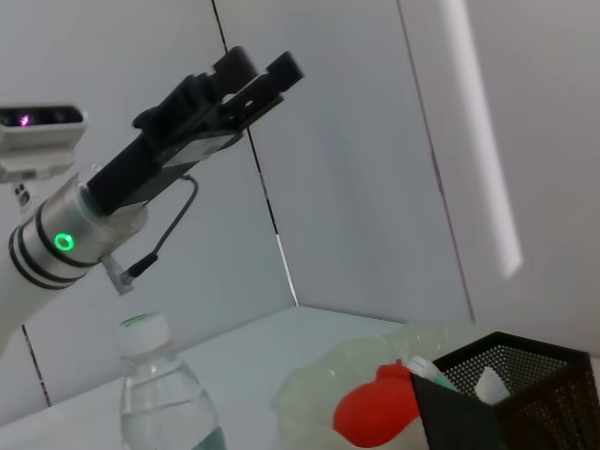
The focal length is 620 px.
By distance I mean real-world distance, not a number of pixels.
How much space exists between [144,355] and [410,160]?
1.410 feet

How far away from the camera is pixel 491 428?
315mm

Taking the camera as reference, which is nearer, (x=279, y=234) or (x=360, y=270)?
(x=360, y=270)

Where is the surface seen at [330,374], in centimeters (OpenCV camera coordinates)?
(2.9, 14.0, 58.2)

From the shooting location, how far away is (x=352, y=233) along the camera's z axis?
84.8cm

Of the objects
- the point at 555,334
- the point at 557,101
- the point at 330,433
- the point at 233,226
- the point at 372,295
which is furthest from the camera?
the point at 233,226

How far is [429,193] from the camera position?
696mm

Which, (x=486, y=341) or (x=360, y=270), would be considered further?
(x=360, y=270)

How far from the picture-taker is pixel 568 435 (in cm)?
33.0

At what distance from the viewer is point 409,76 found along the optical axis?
668 mm

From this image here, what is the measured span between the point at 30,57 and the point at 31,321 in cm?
36.0

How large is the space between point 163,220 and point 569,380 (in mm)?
715

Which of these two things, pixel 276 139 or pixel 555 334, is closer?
pixel 555 334

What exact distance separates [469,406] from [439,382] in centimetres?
3.4

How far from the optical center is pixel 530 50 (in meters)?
0.537

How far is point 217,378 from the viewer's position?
78.7 cm

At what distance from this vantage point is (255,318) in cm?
102.2

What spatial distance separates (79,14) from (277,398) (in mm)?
635

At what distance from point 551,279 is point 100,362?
0.634 meters

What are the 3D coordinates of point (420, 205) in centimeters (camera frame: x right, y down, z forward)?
(13.8, -2.2, 71.5)

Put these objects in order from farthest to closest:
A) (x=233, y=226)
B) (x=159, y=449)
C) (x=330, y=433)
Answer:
(x=233, y=226) > (x=330, y=433) > (x=159, y=449)

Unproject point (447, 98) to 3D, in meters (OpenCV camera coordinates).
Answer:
(0.150, -0.128, 0.632)

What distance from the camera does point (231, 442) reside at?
60.0 cm
